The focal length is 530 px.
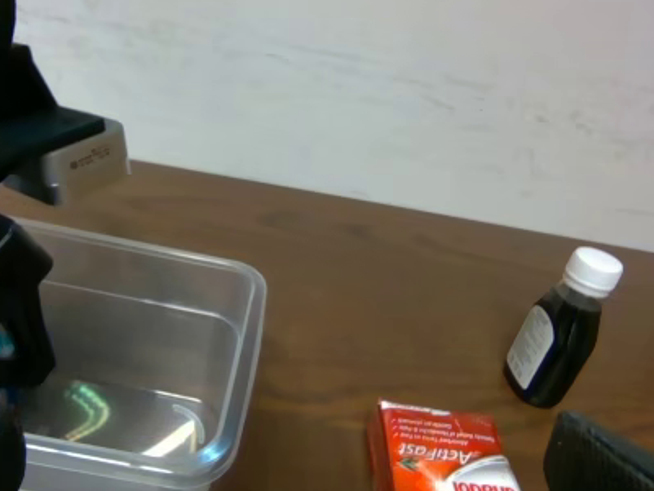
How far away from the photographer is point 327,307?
426mm

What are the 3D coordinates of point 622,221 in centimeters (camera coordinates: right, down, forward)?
(34.8, -2.9, 65.4)

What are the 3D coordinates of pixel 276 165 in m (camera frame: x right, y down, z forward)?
(-0.058, -0.090, 0.600)

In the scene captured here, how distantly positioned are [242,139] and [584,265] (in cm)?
37.3

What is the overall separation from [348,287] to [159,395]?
0.20m

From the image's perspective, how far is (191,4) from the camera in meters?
0.52

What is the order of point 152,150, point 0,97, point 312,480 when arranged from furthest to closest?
point 152,150 > point 312,480 > point 0,97

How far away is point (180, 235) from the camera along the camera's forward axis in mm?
471

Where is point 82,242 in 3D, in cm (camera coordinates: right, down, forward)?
(-12.5, -0.2, 26.0)

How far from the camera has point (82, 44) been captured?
52.7 centimetres

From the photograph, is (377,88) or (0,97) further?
(377,88)

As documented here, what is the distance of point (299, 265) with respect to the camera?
0.47 metres

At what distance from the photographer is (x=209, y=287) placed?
0.27 meters

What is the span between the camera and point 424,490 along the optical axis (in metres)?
0.25

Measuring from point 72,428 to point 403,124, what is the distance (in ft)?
1.46

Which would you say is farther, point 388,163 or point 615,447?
point 388,163

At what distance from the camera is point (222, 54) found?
1.771 ft

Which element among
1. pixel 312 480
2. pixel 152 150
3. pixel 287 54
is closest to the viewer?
pixel 312 480

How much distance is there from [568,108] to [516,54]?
8.6cm

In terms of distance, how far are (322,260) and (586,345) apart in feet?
0.74

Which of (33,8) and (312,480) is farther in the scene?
(33,8)

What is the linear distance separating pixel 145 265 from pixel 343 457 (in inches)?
6.11

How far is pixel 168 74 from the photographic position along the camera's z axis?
546mm
